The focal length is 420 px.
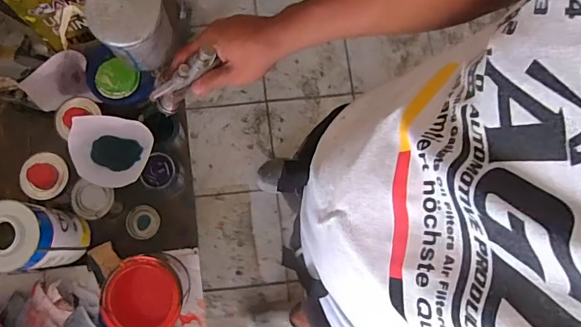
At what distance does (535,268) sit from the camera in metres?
0.226

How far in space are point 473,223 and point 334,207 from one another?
0.451 ft

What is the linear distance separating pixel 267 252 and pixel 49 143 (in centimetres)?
79.8

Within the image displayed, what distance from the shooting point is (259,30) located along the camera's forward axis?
469 millimetres

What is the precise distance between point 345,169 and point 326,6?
0.188 meters

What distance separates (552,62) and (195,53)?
1.169 ft

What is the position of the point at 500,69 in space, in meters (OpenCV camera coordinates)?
(0.117, -0.054, 0.257)

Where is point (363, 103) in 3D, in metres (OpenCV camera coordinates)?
(0.078, -0.066, 0.476)

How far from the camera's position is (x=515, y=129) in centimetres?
24.3

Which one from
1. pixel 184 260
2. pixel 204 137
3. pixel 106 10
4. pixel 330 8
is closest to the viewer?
pixel 106 10

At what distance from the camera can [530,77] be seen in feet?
0.775

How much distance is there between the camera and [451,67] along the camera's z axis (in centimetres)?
34.0

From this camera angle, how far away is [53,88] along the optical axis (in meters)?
0.644

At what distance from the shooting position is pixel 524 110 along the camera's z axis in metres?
0.237

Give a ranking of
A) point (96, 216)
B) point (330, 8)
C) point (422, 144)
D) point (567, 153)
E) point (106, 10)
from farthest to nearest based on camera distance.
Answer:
point (96, 216)
point (330, 8)
point (106, 10)
point (422, 144)
point (567, 153)

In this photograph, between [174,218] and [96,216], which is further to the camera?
[174,218]

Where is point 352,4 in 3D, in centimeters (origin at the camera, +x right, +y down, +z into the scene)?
(6.1, -16.2, 44.2)

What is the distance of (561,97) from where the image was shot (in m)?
0.218

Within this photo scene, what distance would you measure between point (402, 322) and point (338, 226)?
0.091 meters

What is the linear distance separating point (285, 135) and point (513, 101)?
1195 millimetres

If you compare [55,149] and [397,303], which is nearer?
[397,303]

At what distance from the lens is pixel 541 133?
228mm

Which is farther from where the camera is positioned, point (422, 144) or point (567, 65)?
point (422, 144)
